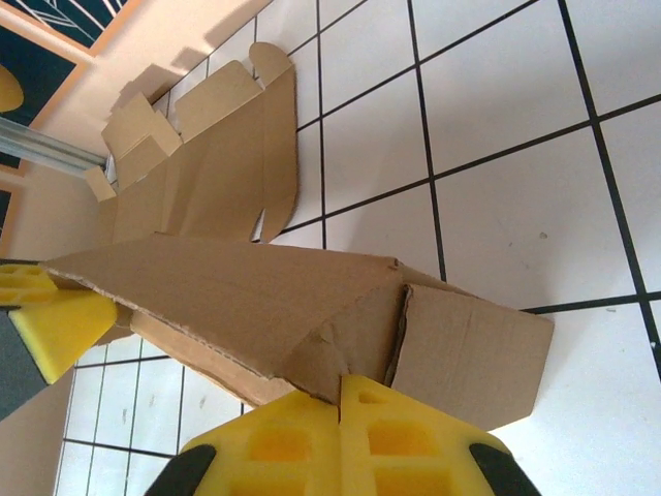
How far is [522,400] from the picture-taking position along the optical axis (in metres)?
0.20

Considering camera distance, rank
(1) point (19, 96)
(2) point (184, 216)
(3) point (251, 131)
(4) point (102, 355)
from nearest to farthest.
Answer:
(3) point (251, 131) < (2) point (184, 216) < (4) point (102, 355) < (1) point (19, 96)

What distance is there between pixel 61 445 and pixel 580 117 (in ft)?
2.41

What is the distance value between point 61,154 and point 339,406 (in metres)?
0.86

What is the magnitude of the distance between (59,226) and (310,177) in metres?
0.60

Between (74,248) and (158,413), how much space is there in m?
0.45

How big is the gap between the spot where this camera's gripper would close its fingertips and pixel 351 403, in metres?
0.02

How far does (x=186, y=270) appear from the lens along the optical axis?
13.3cm

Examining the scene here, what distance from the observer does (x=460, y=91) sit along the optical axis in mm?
286

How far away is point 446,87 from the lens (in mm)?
294

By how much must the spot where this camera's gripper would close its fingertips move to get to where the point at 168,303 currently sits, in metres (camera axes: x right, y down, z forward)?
(-0.046, -0.021, 0.017)

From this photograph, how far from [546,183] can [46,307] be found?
0.850ft

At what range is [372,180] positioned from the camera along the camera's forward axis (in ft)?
1.05

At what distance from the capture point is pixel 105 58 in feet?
1.83

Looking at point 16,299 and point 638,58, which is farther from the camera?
point 638,58

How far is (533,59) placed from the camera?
256mm

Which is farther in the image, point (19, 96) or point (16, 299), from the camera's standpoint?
point (19, 96)

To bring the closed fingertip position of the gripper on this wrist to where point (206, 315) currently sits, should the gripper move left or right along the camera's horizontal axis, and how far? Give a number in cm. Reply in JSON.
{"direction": "left", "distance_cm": 3.2}

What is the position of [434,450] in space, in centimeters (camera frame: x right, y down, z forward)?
(1.7, 3.1, 6.4)

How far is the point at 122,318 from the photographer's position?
7.61 inches

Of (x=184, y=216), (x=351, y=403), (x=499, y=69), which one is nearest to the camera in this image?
(x=351, y=403)

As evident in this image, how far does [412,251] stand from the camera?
0.928 ft

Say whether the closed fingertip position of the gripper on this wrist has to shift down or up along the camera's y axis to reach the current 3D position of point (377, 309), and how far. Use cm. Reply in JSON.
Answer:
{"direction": "up", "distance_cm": 2.1}

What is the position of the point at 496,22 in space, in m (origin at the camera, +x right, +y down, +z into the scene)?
(0.115, -0.159, 0.280)

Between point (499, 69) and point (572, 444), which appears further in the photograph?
point (499, 69)

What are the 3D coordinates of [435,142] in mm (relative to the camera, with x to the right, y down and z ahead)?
(75, -79, 290)

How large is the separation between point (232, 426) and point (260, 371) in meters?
0.01
